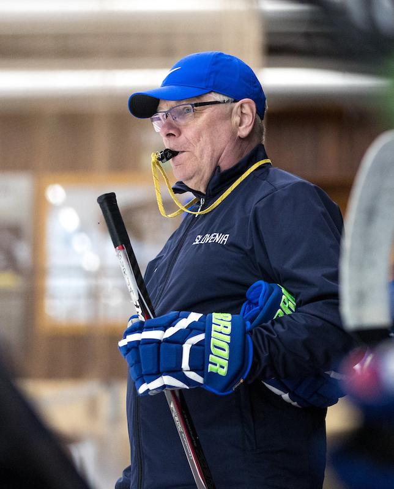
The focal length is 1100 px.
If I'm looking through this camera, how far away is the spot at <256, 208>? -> Its depth is about 194.5 cm.
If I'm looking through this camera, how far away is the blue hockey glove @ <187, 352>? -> Its depth is about 178.9 cm.
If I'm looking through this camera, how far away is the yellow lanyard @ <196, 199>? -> Its depth is about 220.5 cm.
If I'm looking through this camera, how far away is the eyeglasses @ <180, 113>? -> Its depth is about 210.1 cm.
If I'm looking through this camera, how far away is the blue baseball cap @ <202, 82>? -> Its depth is about 208.1 cm.
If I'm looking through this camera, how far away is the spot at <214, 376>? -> Its depth is about 178.8 cm.
